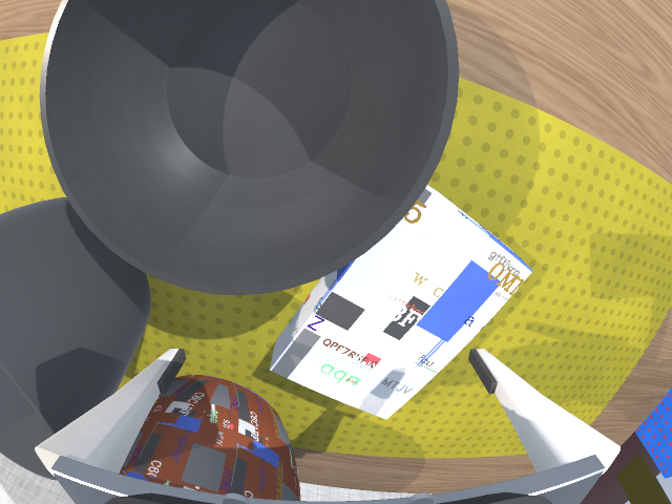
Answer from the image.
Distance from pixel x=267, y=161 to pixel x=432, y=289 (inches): 3.5
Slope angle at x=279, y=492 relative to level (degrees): 87
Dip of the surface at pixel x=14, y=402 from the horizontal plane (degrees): 88
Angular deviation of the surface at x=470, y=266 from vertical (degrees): 90
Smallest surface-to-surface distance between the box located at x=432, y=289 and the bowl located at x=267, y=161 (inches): 0.5
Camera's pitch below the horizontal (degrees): 66
